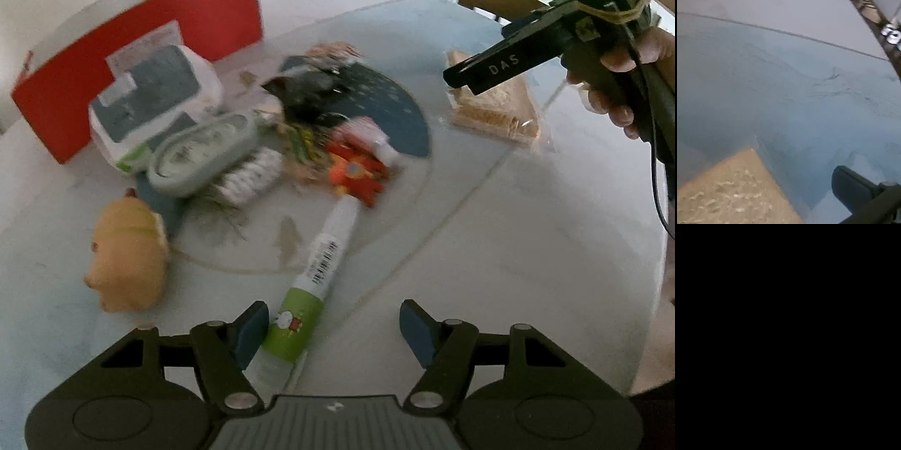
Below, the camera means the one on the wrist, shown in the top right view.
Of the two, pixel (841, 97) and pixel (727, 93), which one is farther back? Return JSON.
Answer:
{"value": "pixel (841, 97)"}
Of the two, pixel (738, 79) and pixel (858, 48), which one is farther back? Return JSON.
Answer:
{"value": "pixel (858, 48)"}
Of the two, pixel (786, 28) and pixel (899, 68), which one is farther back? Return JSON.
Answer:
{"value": "pixel (899, 68)"}
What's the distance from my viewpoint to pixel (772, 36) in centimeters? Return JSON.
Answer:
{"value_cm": 31.1}
